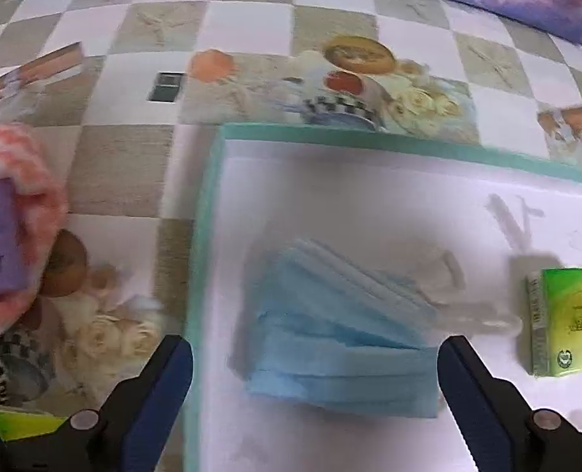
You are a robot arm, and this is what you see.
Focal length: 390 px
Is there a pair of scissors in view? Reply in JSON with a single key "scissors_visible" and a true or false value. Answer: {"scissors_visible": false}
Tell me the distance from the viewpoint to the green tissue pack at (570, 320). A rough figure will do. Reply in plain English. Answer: The camera is 175mm from the green tissue pack at (570, 320).
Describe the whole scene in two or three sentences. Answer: A shallow container with a white inside and a pale green rim sits on a checked tablecloth printed with food. In it are a soft light blue item with a white part and, at the right, a green item. Dark gripper fingers reach in from the bottom, and pink and purple fabric and another green item are partly visible at the left.
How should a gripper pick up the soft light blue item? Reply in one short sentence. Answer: Pinch it gently across its middle so the soft material stays folded.
